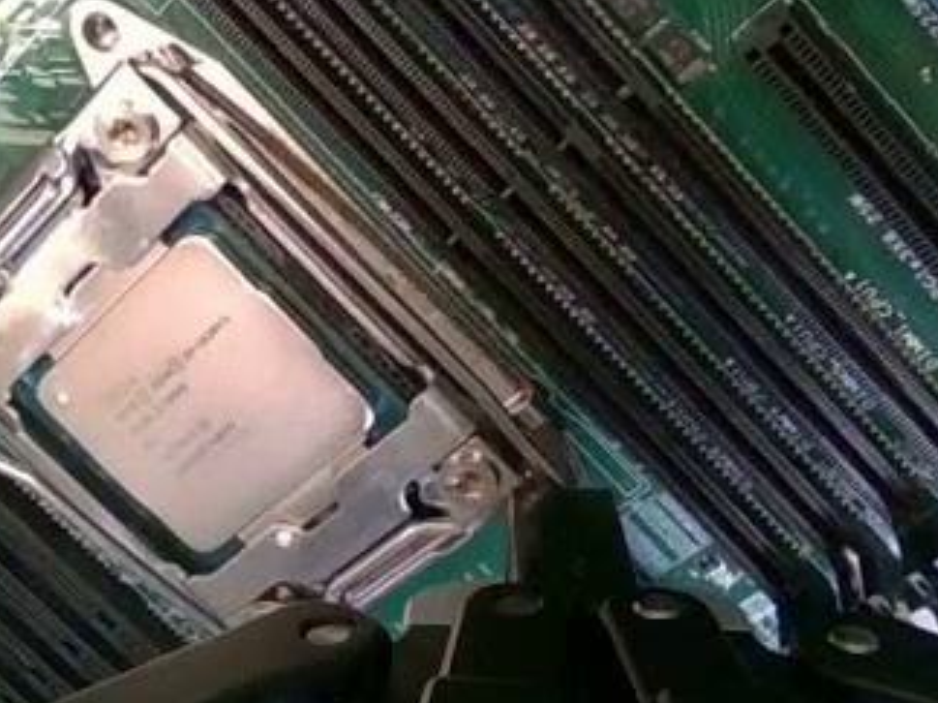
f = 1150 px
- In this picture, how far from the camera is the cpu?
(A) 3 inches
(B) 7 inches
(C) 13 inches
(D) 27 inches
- (B)
